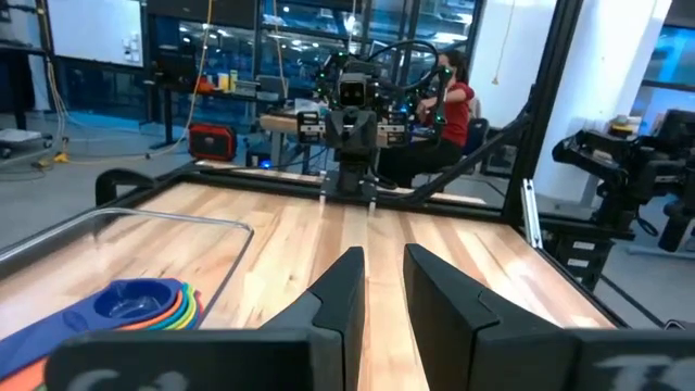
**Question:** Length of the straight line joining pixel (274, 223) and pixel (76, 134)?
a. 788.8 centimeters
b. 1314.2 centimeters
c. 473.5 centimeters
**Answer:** c

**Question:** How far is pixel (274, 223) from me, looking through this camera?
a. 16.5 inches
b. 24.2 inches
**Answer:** b

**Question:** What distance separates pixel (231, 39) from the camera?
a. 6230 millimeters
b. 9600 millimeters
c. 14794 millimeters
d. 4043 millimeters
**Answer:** d

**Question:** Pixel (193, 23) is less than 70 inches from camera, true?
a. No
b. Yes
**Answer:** a

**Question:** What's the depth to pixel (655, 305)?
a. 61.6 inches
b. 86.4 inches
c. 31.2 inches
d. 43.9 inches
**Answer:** b

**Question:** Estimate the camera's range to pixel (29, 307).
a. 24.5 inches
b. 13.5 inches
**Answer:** b

